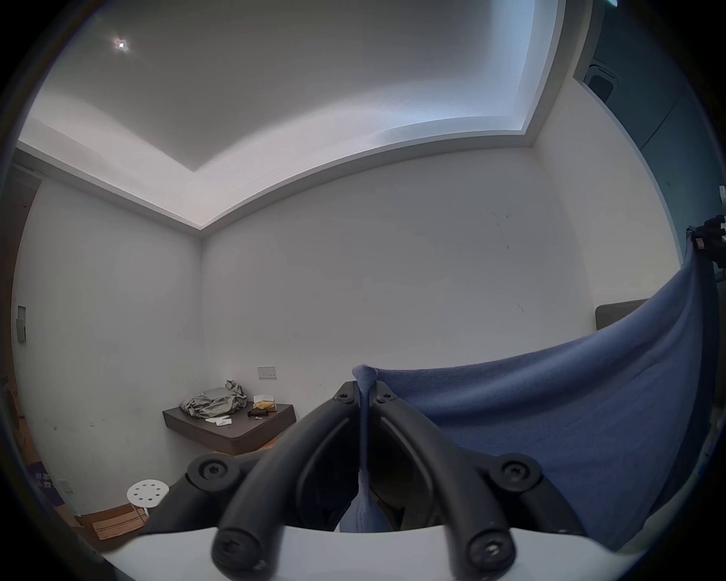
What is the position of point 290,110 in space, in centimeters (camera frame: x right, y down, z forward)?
(-51.2, -127.8, 110.4)

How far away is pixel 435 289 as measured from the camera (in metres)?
1.25

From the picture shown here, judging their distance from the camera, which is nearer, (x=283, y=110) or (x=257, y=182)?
(x=283, y=110)

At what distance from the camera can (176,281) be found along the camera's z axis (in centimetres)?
147.0

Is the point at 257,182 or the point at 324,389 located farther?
the point at 257,182

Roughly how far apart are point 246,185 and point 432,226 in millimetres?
1649

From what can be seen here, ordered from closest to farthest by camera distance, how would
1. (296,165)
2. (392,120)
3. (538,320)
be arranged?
(538,320) < (392,120) < (296,165)

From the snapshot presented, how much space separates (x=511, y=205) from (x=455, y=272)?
26.47 inches

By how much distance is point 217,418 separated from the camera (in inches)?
40.42

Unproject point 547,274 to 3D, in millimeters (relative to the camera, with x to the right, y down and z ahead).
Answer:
(1213, -113, 1077)

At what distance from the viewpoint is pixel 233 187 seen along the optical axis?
5.430 ft

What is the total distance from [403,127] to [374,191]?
2.029ft

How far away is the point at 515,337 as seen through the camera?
43.04 inches

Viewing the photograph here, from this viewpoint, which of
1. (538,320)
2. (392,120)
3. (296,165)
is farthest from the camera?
(296,165)

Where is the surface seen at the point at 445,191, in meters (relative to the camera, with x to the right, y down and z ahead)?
(0.565, -0.684, 1.308)

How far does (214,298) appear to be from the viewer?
1.68 m

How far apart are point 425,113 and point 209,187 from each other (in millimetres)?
1995

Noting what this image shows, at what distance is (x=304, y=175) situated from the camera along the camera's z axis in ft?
4.67

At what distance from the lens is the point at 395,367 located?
1251 mm

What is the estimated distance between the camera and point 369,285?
1.35 m

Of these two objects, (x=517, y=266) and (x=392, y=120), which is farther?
(x=392, y=120)

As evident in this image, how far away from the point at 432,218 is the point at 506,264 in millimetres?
567

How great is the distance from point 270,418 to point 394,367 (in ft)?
2.81
